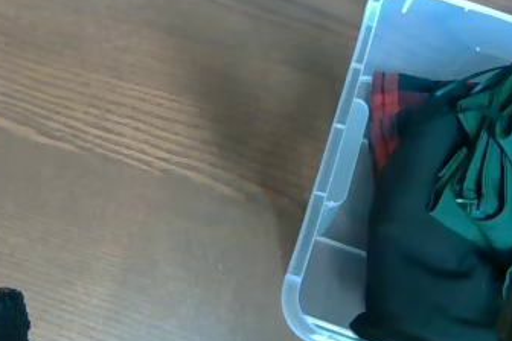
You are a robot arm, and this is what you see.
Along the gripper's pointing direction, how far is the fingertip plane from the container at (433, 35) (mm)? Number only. 347
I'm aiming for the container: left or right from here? right
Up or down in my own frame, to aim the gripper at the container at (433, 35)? down
